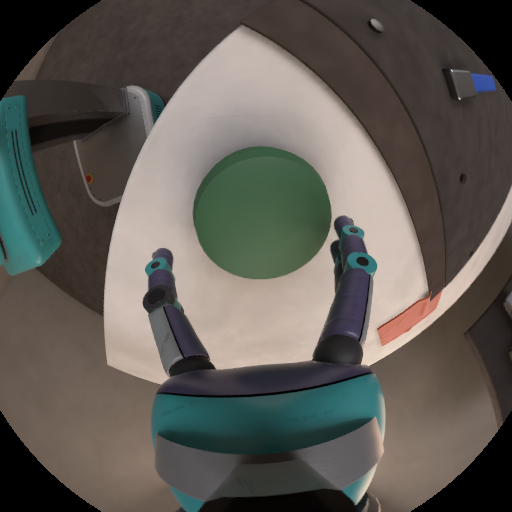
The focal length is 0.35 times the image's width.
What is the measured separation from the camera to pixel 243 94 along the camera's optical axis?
94mm

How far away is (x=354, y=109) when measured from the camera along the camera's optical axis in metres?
0.096

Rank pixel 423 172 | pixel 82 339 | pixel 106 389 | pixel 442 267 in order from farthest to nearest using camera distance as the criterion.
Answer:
pixel 82 339, pixel 106 389, pixel 442 267, pixel 423 172

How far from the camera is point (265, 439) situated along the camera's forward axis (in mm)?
21

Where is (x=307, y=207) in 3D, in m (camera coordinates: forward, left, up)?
(0.114, -0.034, 0.032)

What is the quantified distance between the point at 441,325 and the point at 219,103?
80.62 inches

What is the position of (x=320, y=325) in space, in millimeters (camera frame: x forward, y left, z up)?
(290, -115, -123)

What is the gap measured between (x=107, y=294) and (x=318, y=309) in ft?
1.085

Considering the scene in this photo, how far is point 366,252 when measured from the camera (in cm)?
7.6

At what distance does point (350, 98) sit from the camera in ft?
0.295

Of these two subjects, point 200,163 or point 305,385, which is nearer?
point 305,385

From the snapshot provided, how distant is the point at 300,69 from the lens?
8.1 cm

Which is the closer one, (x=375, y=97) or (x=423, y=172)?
(x=375, y=97)

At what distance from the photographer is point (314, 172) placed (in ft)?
0.368

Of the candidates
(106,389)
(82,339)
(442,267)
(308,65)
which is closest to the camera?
(308,65)

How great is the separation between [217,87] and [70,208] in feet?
4.772

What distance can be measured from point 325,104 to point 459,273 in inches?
23.73

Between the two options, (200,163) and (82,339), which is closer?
(200,163)

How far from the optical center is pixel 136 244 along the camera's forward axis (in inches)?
6.44

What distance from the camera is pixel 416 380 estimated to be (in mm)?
862

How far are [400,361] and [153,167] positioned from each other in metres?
2.060

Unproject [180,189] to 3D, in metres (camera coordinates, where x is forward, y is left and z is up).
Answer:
(0.136, 0.064, 0.056)

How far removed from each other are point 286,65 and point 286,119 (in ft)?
0.160
